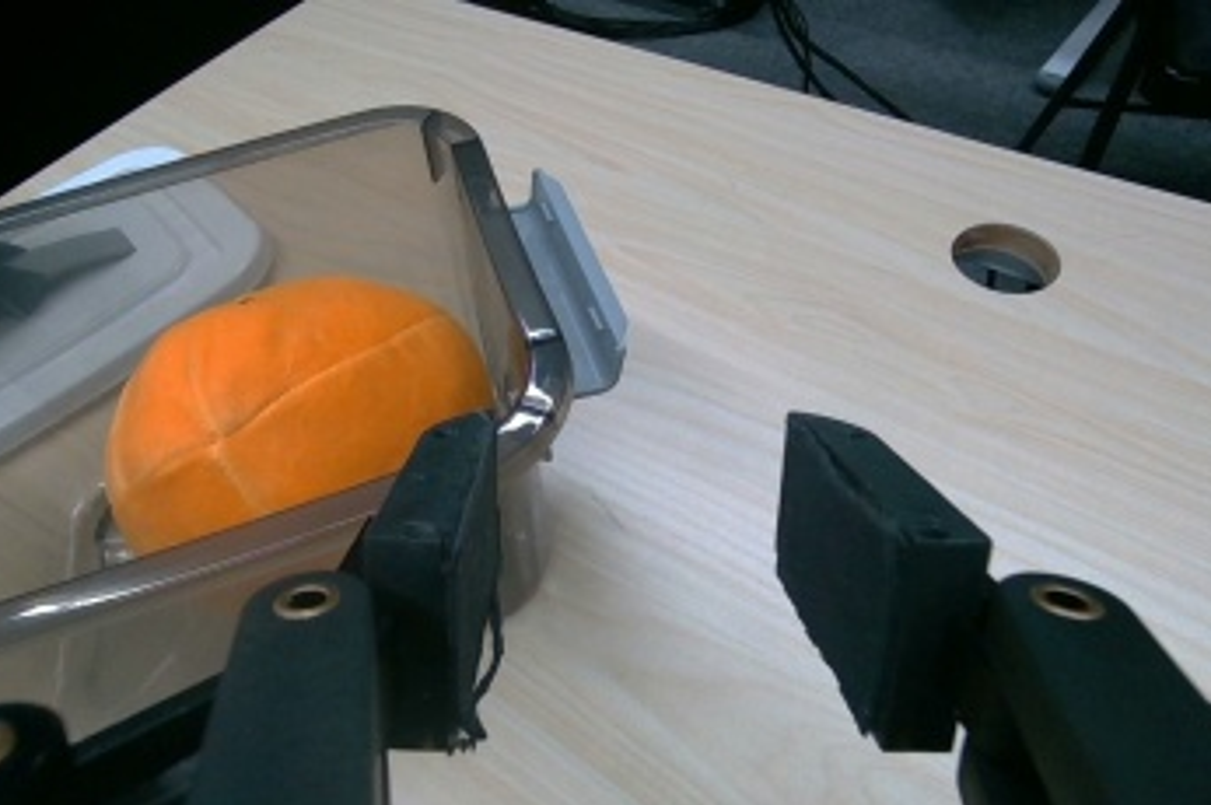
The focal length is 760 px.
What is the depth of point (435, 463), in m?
0.088
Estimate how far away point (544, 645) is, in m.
0.284
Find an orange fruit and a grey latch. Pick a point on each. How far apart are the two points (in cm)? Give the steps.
Orange fruit: at (285, 393), depth ≈ 19.7 cm
Grey latch: at (565, 260), depth ≈ 24.7 cm
Difference across the image ≈ 8.5 cm
Depth difference = 24.7 - 19.7 = 5.0 cm
Total distance = √(difference across the image² + depth difference²) = √(8.5² + 5.0²) = 9.9 cm
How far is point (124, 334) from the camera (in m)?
0.294
